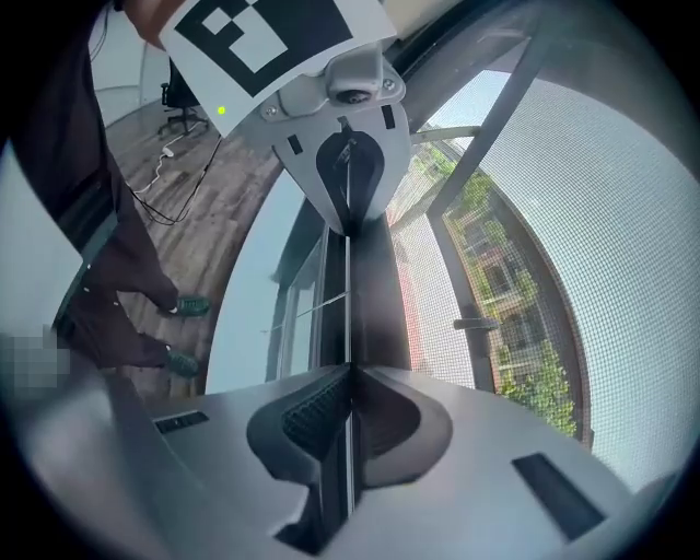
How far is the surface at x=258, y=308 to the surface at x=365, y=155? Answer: The direct distance between the surface at x=258, y=308 and the surface at x=365, y=155 works out to 97.1 cm.
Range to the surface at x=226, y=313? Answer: From where the picture was taken, the surface at x=226, y=313 is about 76.4 cm away.
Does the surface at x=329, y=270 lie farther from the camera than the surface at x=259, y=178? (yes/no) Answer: No
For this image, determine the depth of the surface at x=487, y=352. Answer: The camera depth at the surface at x=487, y=352 is 27.3 cm.
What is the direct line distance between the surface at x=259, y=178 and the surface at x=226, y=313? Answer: A string stretched from the surface at x=259, y=178 to the surface at x=226, y=313 would measure 133.9 cm.
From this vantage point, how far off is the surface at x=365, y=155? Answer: In this image, the depth of the surface at x=365, y=155 is roughly 10.5 cm.
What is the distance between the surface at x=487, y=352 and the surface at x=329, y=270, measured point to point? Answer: In the real scene, the surface at x=487, y=352 and the surface at x=329, y=270 are separated by 35.3 cm, point to point.
